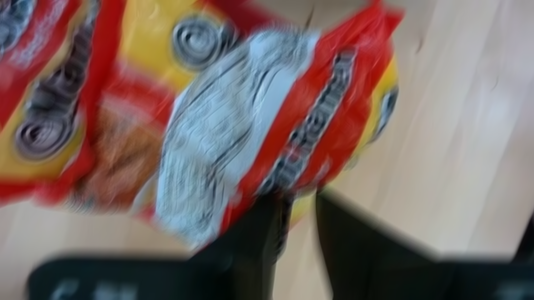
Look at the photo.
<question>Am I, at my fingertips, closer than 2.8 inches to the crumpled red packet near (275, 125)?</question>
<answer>Yes</answer>
